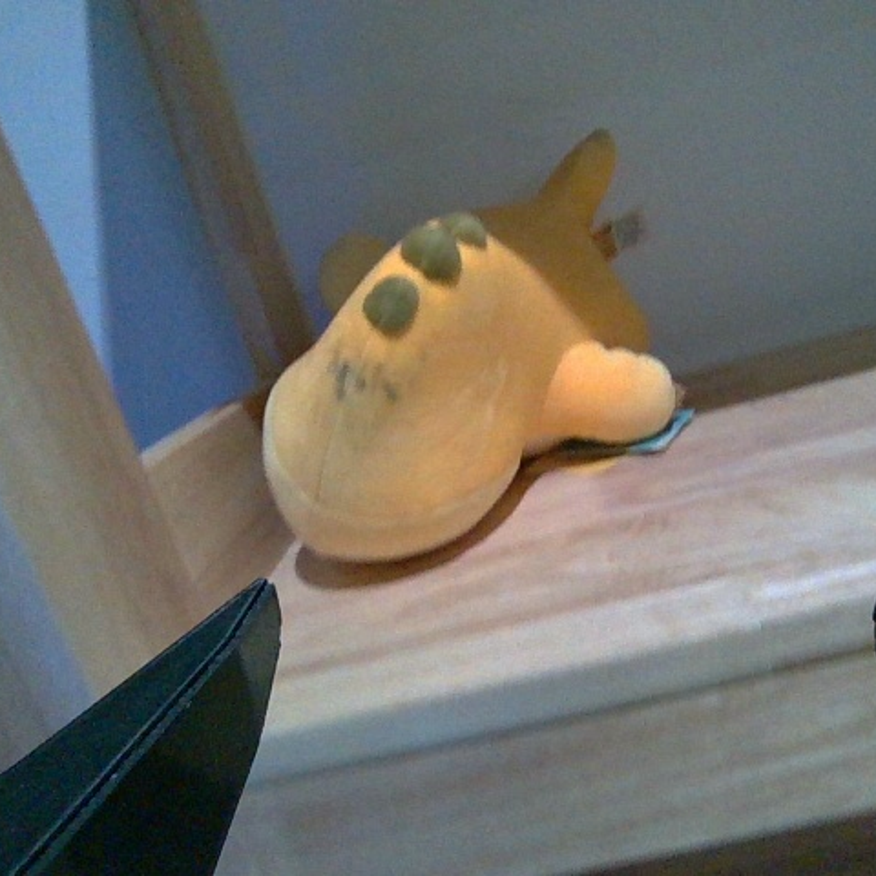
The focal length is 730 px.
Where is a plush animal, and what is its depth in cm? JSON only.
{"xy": [458, 395], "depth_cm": 26.6}
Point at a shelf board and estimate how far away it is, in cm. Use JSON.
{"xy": [805, 530], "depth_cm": 23.6}
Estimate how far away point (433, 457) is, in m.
0.259
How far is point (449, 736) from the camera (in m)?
0.204
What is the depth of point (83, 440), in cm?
21.9
